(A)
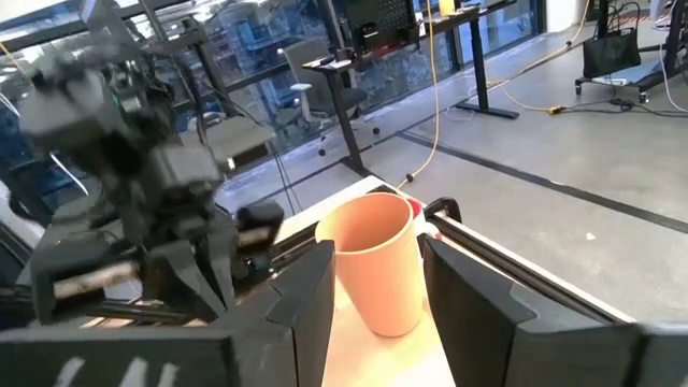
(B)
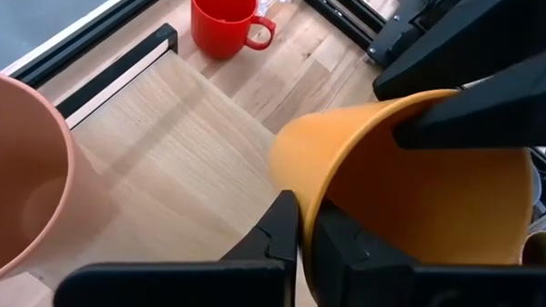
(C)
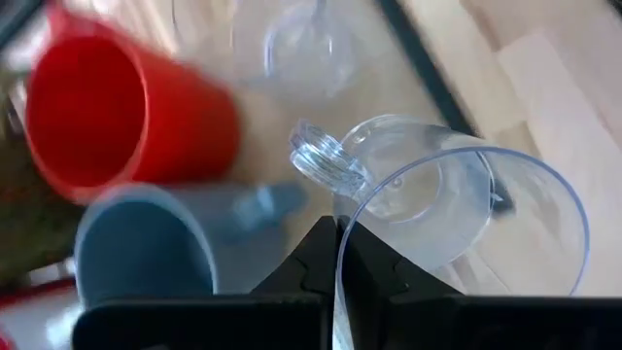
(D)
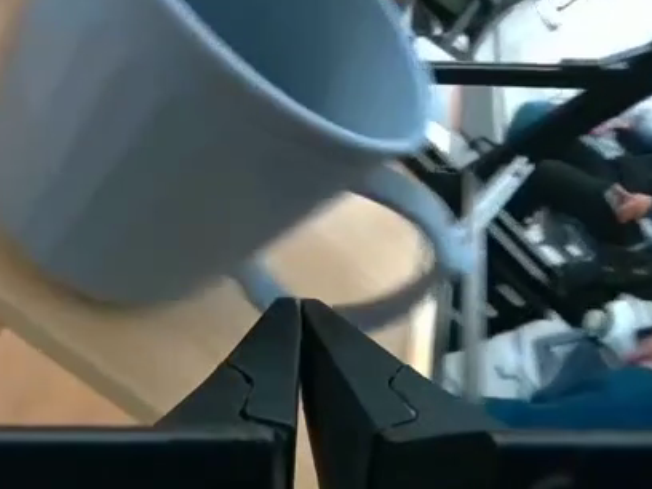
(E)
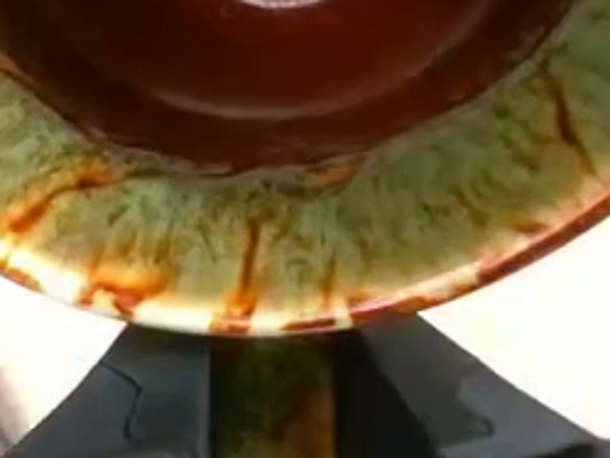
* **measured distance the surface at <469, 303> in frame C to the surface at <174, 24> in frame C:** 0.49 m.
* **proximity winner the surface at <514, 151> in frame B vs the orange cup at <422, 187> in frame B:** The surface at <514, 151> in frame B.
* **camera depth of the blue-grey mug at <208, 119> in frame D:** 0.09 m.
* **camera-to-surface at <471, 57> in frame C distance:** 0.31 m.
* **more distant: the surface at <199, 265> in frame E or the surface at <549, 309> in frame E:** The surface at <549, 309> in frame E.
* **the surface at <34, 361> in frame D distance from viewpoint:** 0.26 m.
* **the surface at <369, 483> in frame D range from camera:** 0.06 m.
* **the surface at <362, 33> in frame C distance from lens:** 0.34 m.
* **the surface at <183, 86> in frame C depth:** 0.17 m.
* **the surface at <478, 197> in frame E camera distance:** 0.08 m.
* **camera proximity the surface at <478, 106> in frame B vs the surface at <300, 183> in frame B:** The surface at <478, 106> in frame B.
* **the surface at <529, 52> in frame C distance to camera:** 0.30 m.
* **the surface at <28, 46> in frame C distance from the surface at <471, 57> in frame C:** 0.66 m.
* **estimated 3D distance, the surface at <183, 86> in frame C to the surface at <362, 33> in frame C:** 0.24 m.
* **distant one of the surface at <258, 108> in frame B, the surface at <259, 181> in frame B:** The surface at <258, 108> in frame B.
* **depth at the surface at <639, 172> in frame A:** 2.04 m.
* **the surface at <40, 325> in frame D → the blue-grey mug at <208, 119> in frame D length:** 0.08 m.
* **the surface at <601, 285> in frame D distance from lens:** 0.76 m.
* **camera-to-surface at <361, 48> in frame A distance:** 2.49 m.
